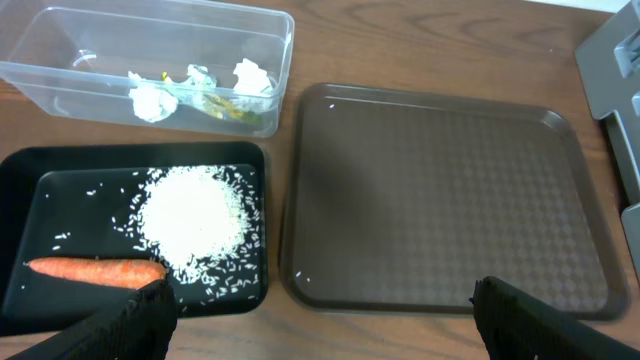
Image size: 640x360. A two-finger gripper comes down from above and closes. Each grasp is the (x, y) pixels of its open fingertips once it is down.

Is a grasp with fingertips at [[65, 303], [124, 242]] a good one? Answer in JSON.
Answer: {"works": true}

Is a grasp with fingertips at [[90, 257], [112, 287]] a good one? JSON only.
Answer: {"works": false, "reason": "finger_hits_object"}

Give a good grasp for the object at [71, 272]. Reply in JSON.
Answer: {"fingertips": [[90, 294], [104, 251]]}

